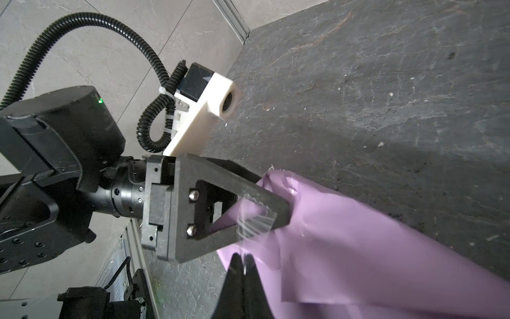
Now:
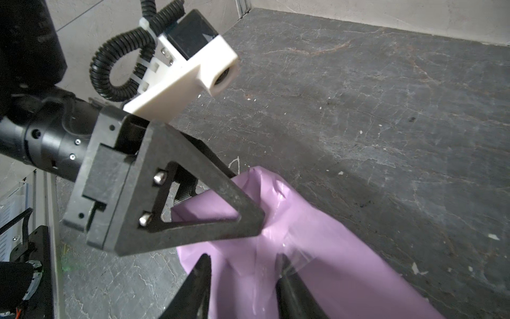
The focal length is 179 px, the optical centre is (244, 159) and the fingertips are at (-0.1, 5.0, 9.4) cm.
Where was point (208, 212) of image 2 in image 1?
[244, 214]
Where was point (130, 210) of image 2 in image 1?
[179, 225]
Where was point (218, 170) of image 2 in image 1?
[237, 176]
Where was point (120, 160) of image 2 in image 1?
[165, 190]
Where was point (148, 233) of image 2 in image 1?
[195, 241]
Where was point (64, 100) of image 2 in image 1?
[127, 163]
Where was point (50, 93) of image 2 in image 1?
[119, 162]
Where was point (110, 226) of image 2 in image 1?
[168, 240]
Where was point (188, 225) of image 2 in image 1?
[225, 228]
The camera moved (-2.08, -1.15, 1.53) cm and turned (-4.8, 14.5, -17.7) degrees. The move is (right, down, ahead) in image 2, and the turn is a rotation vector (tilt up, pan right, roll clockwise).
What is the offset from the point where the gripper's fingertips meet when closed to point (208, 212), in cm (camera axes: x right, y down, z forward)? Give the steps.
In image 1: (244, 214)
Lens distortion: small
Without the rotation = (244, 214) rotated by (4.8, -14.5, 17.7) degrees = (184, 190)
Disparity in x = 184 − 208 = -24 px
Pixels from centre = 184 − 244 = -60 px
Depth = (focal length × move right − pixels from centre × move ahead) / disparity = (179 × (-2.08) − (-60) × 1.53) / (-24) = (-372.32 − (-91.8)) / (-24) = -280.52 / (-24) = 11.7 cm
Right of the camera ≈ -2.3 cm
Down from the camera ≈ 3.2 cm
From the fingertips = (right, down, depth) − fingertips = (-2.3, 3.2, 11.7) − (-0.1, 5.0, 9.4) = (-2.2, -1.8, 2.3) cm
Would closing now pinch that exact spot? no
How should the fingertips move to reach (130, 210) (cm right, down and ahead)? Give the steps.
In image 1: (179, 225)
Lens distortion: small
Without the rotation = (179, 225) rotated by (4.8, -14.5, 17.7) degrees = (106, 184)
Disparity in y = 184 − 210 = -26 px
Pixels from centre = 184 − 159 = 25 px
Depth = (focal length × move down − pixels from centre × move ahead) / disparity = (179 × (-1.15) − 25 × 1.53) / (-26) = (-205.85 − 38.25) / (-26) = -244.1 / (-26) = 9.4 cm
Right of the camera ≈ -6.0 cm
Down from the camera ≈ 2.5 cm
From the fingertips = (right, down, depth) − fingertips = (-6.0, 2.5, 9.4) − (-0.1, 5.0, 9.4) = (-5.9, -2.5, 0.0) cm
Would closing now pinch that exact spot? no
